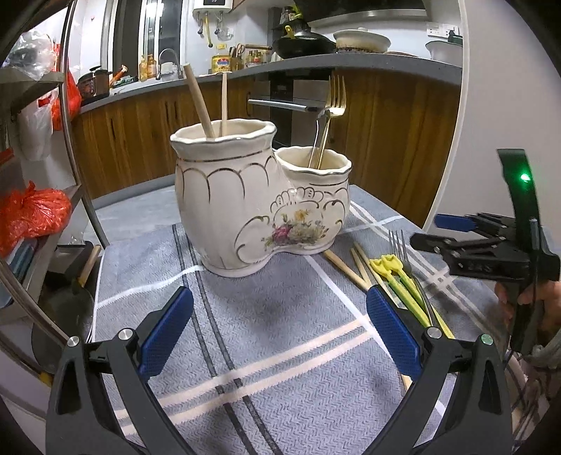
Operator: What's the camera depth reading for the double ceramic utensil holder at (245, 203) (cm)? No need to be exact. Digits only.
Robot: 15
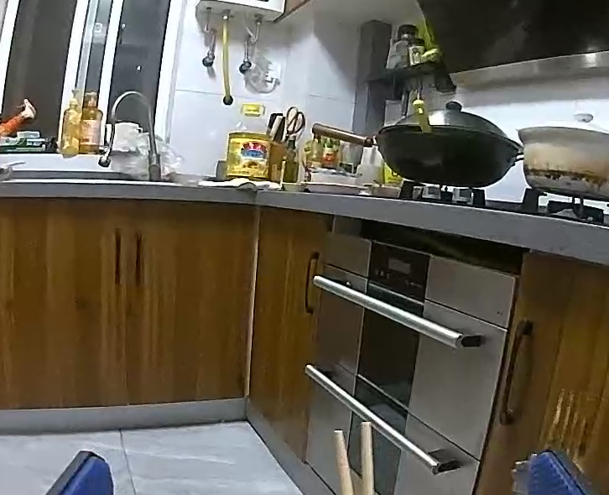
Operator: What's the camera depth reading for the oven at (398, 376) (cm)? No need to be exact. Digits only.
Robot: 91
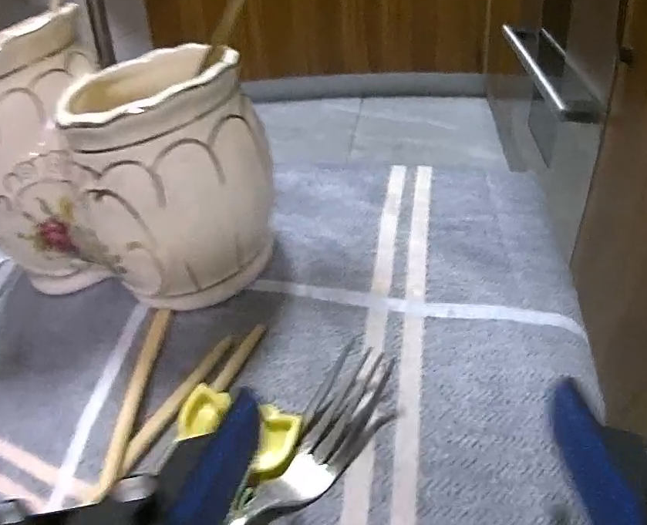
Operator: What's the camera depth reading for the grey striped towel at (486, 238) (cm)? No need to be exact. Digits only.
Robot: 22
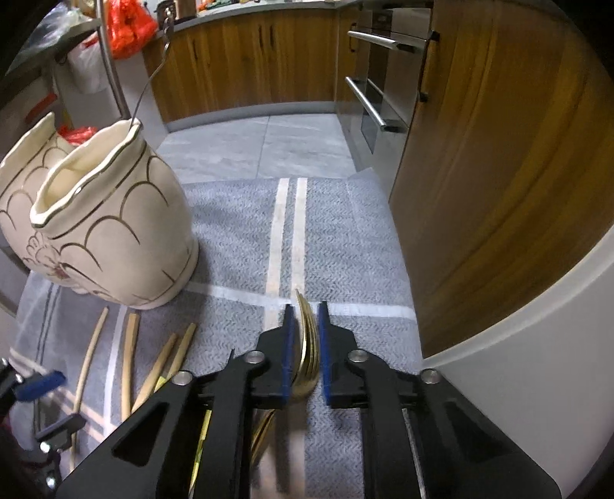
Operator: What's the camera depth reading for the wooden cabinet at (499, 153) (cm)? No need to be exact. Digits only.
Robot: 19
